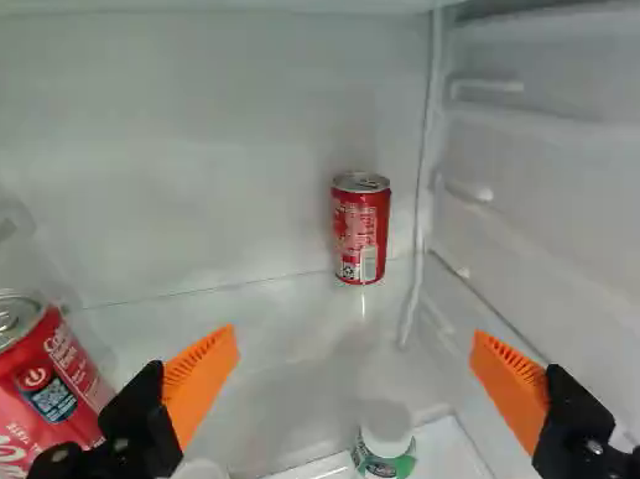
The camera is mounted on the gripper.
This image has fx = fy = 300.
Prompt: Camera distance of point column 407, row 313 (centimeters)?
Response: 40.4

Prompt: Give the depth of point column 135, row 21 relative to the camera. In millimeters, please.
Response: 238

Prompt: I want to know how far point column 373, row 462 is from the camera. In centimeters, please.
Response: 20.1

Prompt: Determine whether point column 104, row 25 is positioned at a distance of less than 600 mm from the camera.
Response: Yes.

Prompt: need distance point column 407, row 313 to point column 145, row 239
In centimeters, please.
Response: 32.2

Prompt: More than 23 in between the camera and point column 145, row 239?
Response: No.

